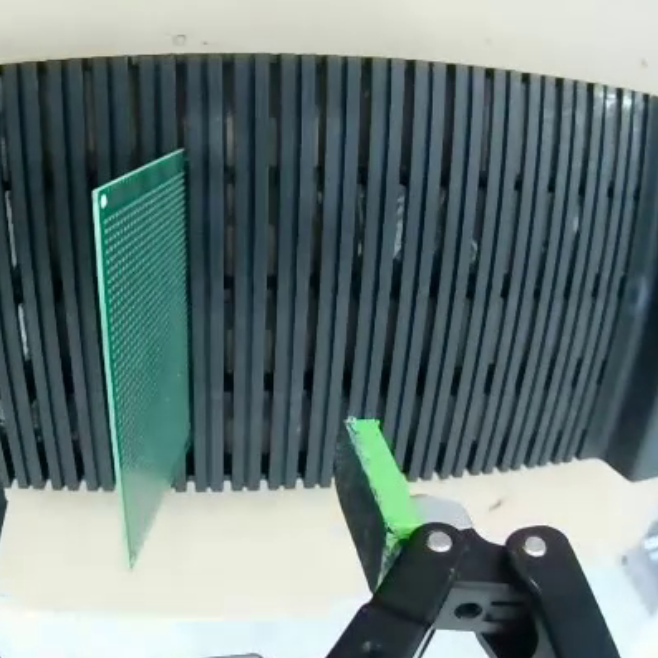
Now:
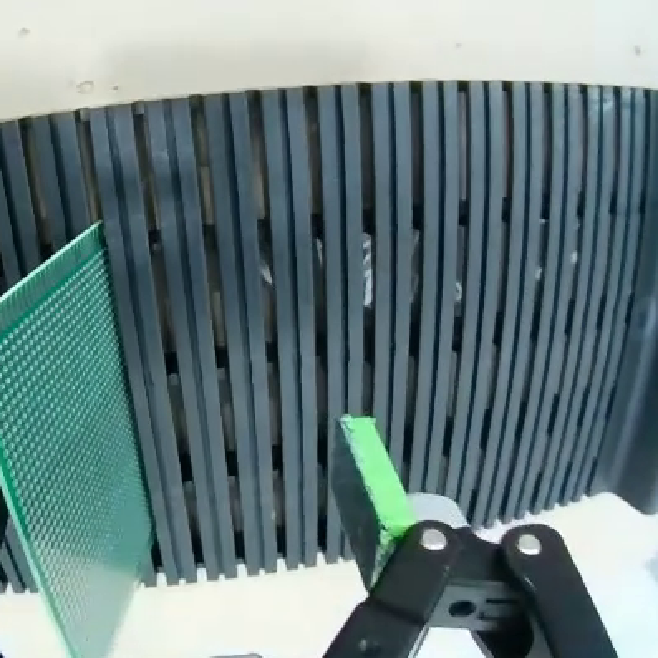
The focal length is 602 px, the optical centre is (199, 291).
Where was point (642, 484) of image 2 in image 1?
[628, 453]
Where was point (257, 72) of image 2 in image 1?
[324, 45]
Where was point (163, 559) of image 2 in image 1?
[195, 465]
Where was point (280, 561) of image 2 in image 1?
[299, 480]
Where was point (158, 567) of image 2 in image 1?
[189, 473]
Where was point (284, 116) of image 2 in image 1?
[344, 81]
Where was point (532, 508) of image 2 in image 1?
[527, 461]
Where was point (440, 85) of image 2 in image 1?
[470, 69]
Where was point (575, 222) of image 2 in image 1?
[577, 199]
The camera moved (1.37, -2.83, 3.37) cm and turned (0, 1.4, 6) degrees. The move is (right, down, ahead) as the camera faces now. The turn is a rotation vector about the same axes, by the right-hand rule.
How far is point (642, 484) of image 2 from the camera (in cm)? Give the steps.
In image 1: (628, 453)
Lens distortion: too large to triangulate
Depth ~ 20.4 cm
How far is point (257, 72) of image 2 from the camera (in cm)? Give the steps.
In image 1: (324, 45)
Lens distortion: too large to triangulate
Depth ~ 17.7 cm
